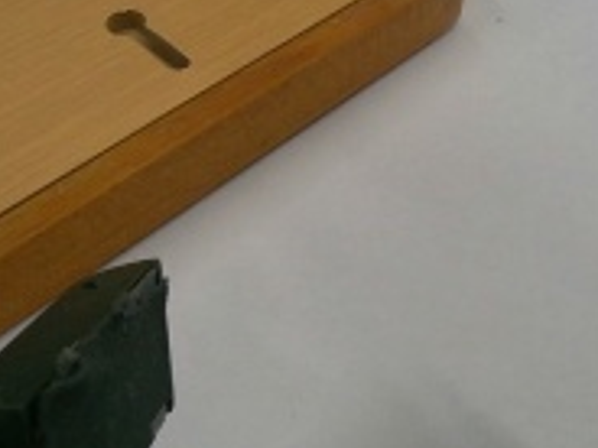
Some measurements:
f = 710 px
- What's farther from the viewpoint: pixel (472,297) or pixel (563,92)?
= pixel (563,92)
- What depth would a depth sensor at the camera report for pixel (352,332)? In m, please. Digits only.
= 0.149
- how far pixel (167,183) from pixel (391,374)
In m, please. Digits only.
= 0.064
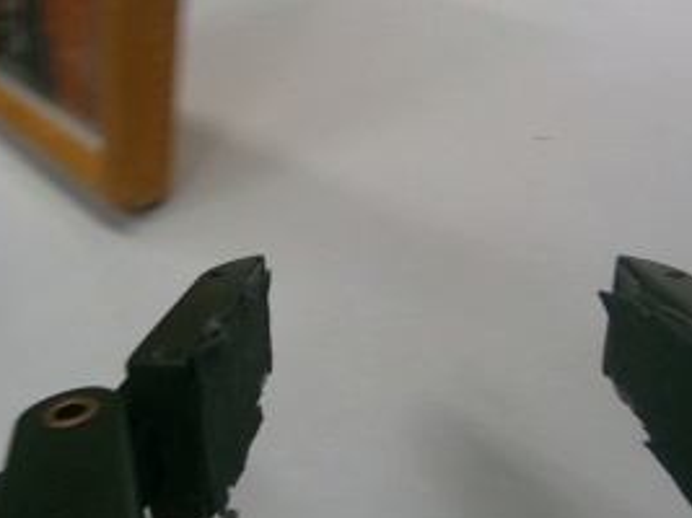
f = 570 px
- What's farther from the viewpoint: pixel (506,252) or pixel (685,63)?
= pixel (685,63)
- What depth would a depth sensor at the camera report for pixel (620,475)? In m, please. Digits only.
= 0.126
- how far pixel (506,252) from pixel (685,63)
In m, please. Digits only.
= 0.137
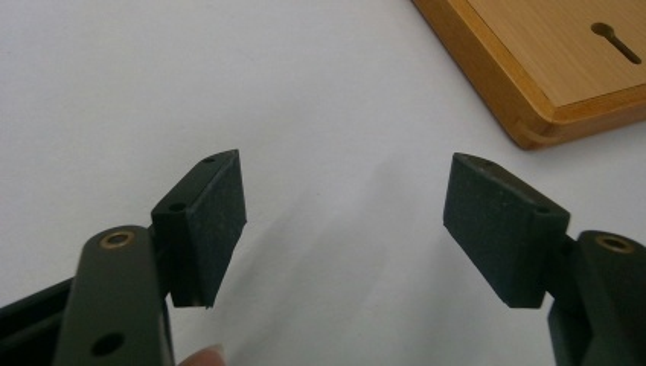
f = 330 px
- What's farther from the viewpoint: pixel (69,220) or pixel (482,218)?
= pixel (69,220)
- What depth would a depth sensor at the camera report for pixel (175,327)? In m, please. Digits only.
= 0.110
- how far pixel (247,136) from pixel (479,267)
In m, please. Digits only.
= 0.105
